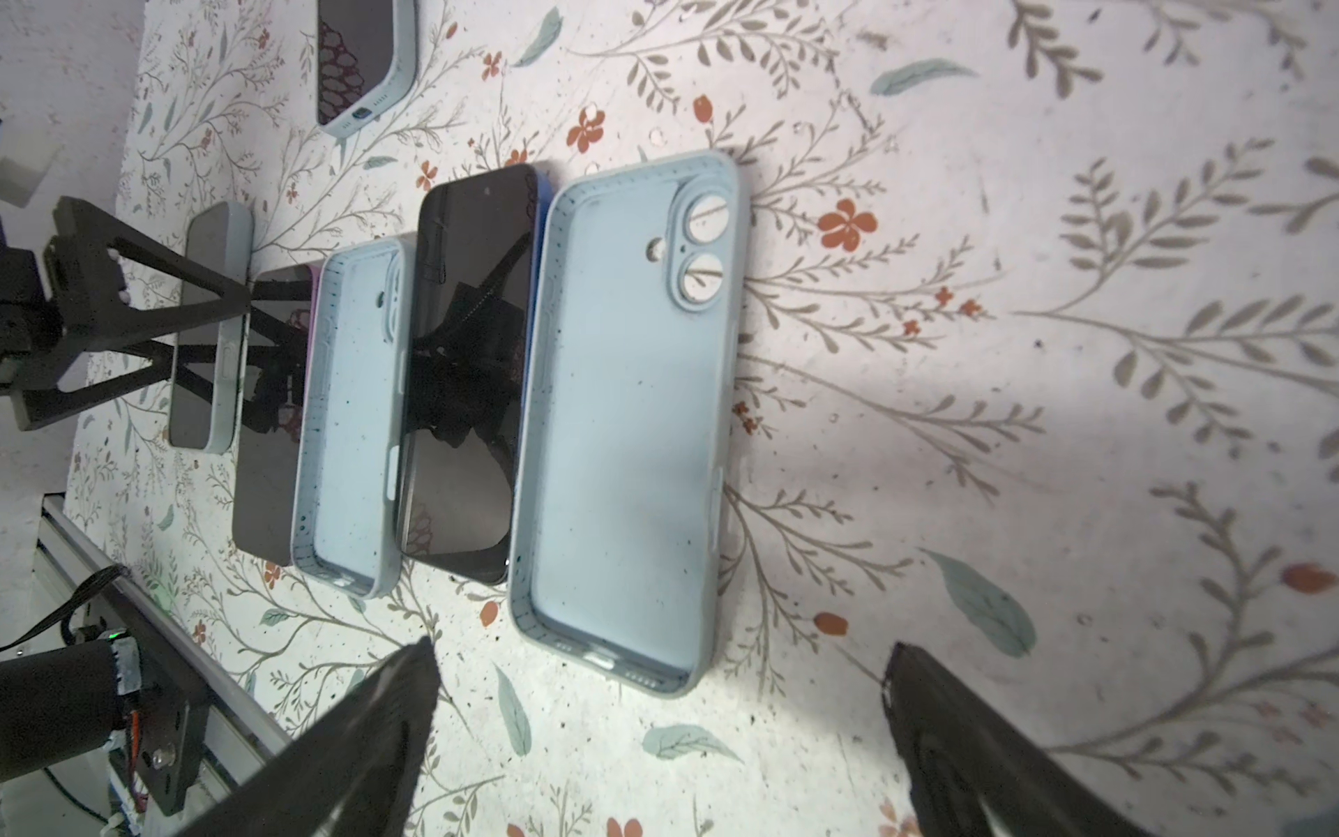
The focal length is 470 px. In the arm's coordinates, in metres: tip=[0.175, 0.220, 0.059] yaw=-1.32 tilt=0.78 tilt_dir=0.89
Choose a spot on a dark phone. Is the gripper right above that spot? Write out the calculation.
Dark phone: at (481, 213)
Where the gripper would land: (741, 615)
Error right in the picture ≈ -0.098 m
Error up in the picture ≈ 0.133 m
Picture right, in the arm's axes = (cos(yaw), sin(yaw)) = (cos(-1.32), sin(-1.32)) = (0.248, -0.969)
Picture up, in the arm's axes = (-sin(yaw), cos(yaw)) = (0.969, 0.248)
Move = error right × picture right + error up × picture up = -0.098 × (0.248, -0.969) + 0.133 × (0.969, 0.248) = (0.105, 0.128) m
Target = tip + move = (0.175, 0.220) + (0.105, 0.128) = (0.280, 0.348) m
Distance to move = √(0.105² + 0.128²) = 0.166 m
Lined up (within 0.02 m)? 0.166 ≥ 0.02, so no
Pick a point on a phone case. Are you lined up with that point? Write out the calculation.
Phone case: at (616, 518)
Where the gripper would land: (741, 615)
Error right in the picture ≈ -0.043 m
Error up in the picture ≈ 0.023 m
Picture right, in the arm's axes = (cos(yaw), sin(yaw)) = (cos(-1.32), sin(-1.32)) = (0.248, -0.969)
Picture up, in the arm's axes = (-sin(yaw), cos(yaw)) = (0.969, 0.248)
Move = error right × picture right + error up × picture up = -0.043 × (0.248, -0.969) + 0.023 × (0.969, 0.248) = (0.012, 0.047) m
Target = tip + move = (0.175, 0.220) + (0.012, 0.047) = (0.187, 0.267) m
Distance to move = √(0.012² + 0.047²) = 0.049 m
Lined up (within 0.02 m)? 0.049 ≥ 0.02, so no
